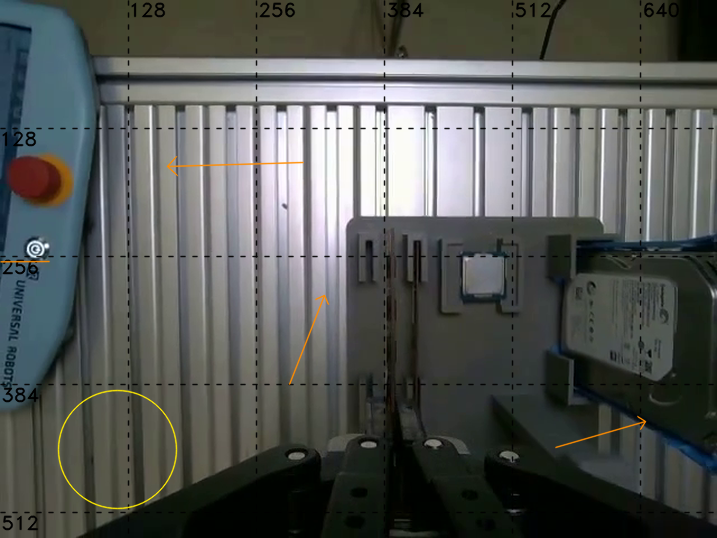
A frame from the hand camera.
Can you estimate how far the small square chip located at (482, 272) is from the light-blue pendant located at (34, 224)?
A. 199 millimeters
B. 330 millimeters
B.
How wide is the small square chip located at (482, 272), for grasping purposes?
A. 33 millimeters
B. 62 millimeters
A.
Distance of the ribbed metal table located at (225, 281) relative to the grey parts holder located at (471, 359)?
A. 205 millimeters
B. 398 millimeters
A.
